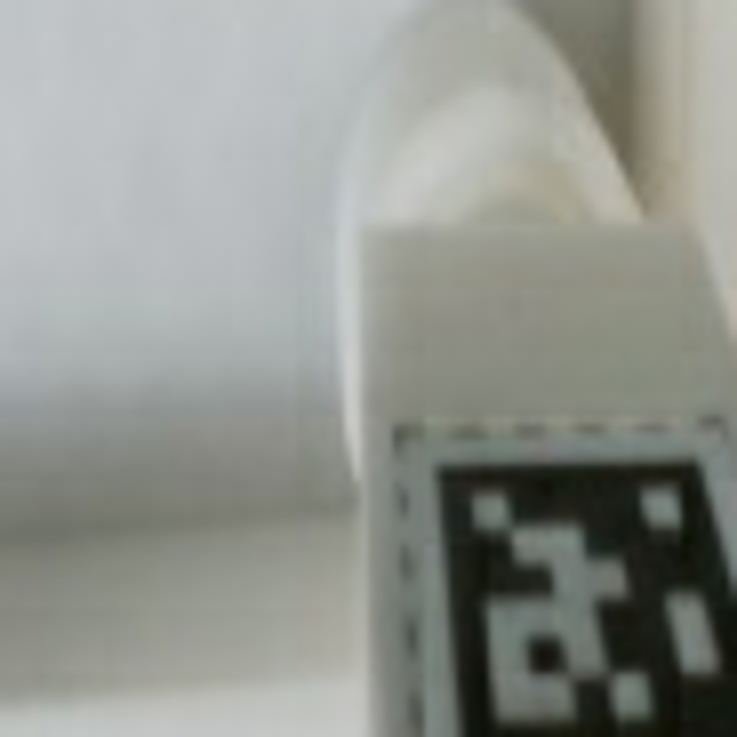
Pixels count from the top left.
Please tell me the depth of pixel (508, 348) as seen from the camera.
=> About 0.100 m.
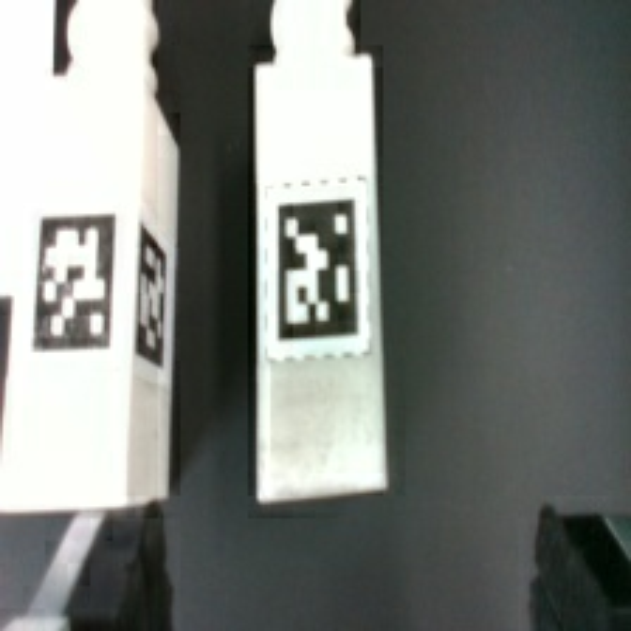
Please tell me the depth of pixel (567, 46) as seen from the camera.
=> About 0.153 m.
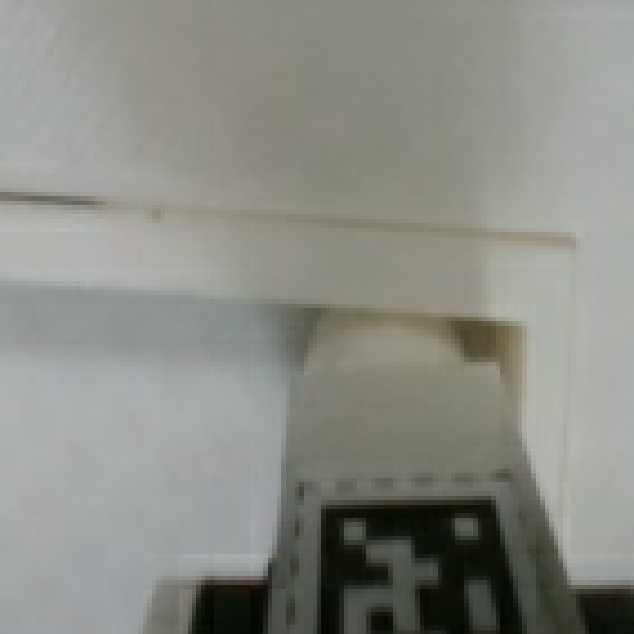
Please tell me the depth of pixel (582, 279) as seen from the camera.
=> About 0.100 m.
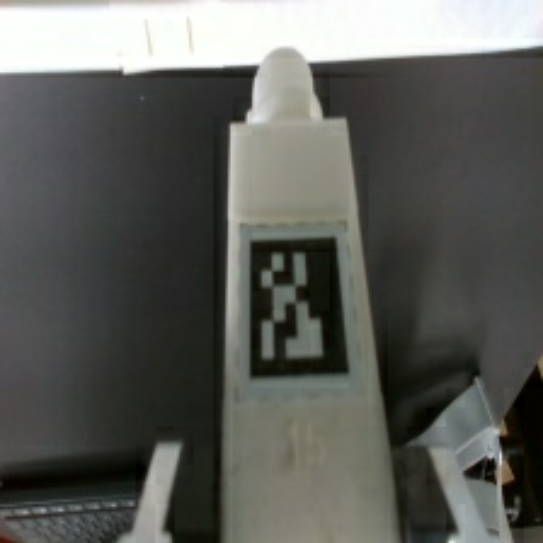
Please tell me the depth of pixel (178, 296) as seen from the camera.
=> About 0.327 m.
